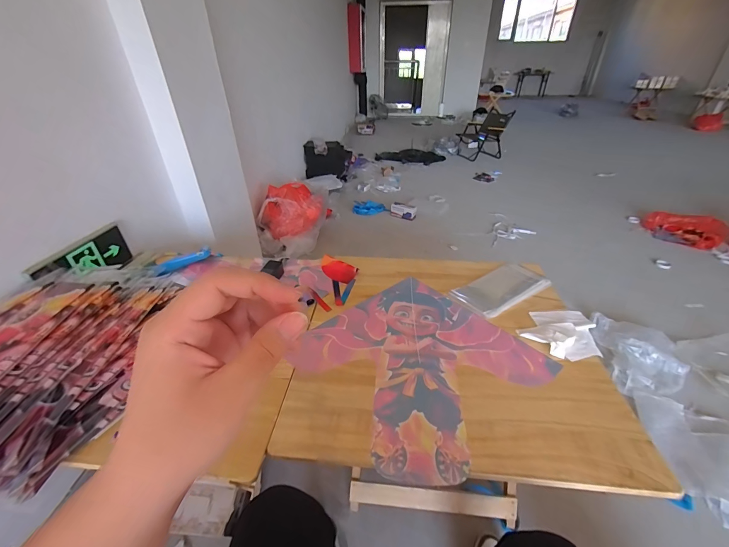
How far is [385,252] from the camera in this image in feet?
7.455

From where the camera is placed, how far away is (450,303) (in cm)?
100.7

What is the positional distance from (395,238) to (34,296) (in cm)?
195.0

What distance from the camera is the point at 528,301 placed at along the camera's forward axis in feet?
3.203

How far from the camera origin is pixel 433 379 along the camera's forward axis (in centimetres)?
77.4

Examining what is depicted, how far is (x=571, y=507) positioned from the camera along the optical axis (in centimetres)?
91.3

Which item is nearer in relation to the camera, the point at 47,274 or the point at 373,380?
the point at 373,380

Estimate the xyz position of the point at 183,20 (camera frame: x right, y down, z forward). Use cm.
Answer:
(-68.9, -96.0, 121.3)

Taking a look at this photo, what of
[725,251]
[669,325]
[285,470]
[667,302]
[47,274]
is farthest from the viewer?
[725,251]

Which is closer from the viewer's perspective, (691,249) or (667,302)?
(667,302)

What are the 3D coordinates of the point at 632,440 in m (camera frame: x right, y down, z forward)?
(0.540, 0.336, 0.642)

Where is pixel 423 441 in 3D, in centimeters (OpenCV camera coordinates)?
(12.1, 34.2, 65.1)

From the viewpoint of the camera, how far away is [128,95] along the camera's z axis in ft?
4.038

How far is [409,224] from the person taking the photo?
100.39 inches

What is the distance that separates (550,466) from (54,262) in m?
1.366

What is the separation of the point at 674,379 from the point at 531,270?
2.624 feet

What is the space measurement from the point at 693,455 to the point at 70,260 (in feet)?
7.020

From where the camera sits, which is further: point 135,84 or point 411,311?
point 135,84

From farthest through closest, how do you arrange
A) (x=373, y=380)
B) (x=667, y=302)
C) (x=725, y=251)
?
(x=725, y=251) > (x=667, y=302) > (x=373, y=380)

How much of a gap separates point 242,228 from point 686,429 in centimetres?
213.4

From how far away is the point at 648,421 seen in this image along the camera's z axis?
118.9cm

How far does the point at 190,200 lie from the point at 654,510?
6.856 ft

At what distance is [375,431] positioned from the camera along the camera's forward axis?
2.201 ft
